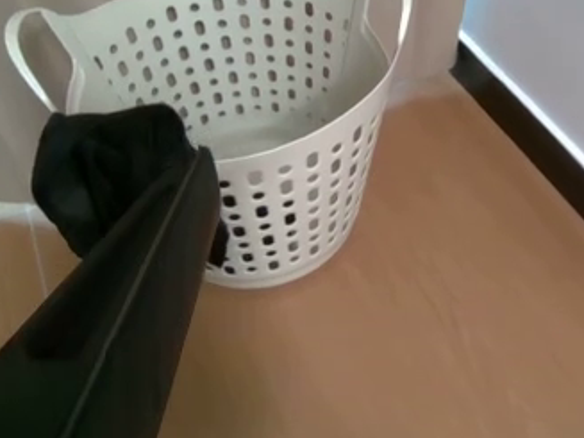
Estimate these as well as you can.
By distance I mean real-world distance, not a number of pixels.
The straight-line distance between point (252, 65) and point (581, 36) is 51 cm.
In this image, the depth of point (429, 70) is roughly 110 cm.
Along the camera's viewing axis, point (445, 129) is 107 cm out.
